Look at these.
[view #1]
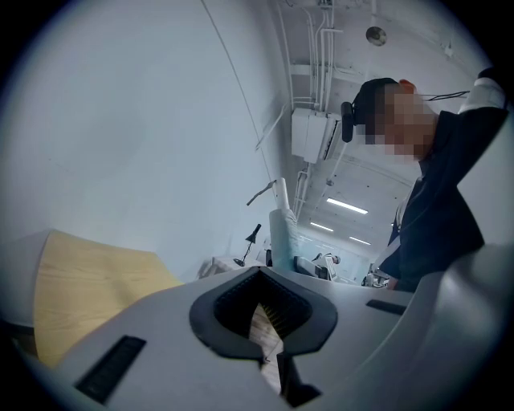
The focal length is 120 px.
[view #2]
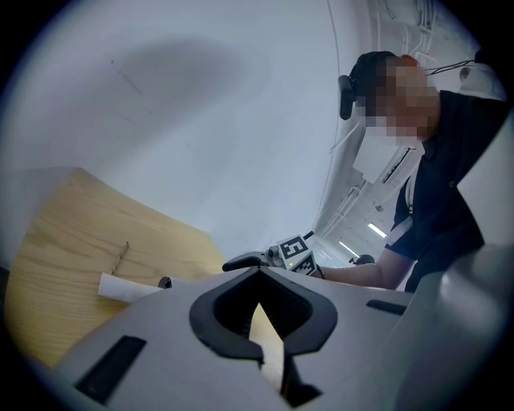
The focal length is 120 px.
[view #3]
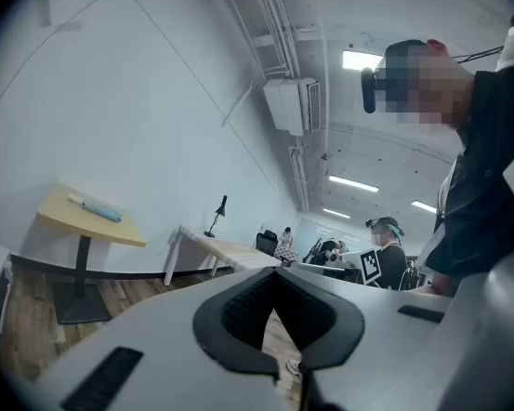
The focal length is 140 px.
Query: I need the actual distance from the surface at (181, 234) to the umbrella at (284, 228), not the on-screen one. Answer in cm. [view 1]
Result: Approx. 81.4cm
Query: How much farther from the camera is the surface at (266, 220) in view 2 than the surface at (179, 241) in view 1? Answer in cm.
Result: 24.0cm
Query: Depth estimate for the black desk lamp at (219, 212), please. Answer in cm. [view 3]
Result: Approx. 162.9cm
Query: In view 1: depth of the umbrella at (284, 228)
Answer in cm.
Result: Approx. 26.8cm
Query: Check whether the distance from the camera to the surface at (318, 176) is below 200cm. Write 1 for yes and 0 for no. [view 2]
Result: 1
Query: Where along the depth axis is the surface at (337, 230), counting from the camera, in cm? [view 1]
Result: Approx. 557.7cm
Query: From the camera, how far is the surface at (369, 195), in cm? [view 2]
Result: Approx. 262.2cm
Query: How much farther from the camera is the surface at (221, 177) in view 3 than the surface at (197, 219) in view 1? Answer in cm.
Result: 94.7cm
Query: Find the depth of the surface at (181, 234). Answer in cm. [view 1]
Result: Approx. 78.9cm
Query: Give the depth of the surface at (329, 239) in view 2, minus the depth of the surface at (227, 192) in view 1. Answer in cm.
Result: 438.9cm
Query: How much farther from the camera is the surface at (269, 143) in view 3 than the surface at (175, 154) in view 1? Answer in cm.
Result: 196.0cm
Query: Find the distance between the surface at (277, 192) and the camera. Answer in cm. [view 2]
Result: Approx. 86.1cm
